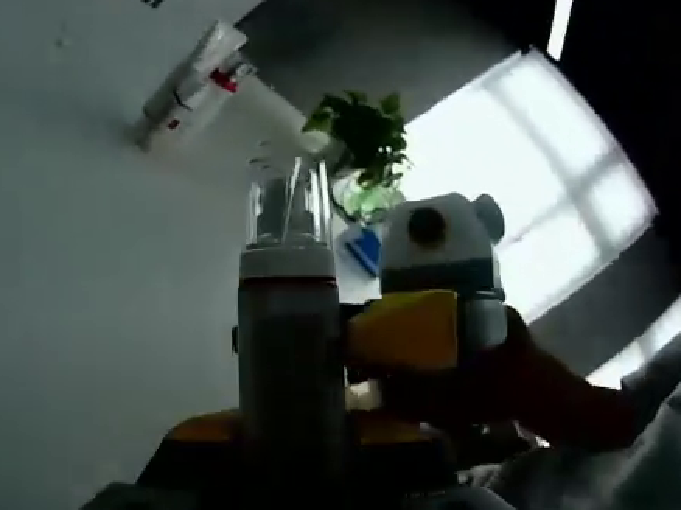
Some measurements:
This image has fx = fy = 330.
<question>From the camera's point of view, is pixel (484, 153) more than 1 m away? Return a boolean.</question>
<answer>True</answer>
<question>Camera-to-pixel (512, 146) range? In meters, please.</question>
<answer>2.19</answer>
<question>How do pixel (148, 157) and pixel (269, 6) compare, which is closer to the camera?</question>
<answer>pixel (148, 157)</answer>
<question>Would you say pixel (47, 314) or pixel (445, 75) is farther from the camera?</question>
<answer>pixel (445, 75)</answer>
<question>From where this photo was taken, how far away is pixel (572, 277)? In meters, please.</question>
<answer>2.00</answer>
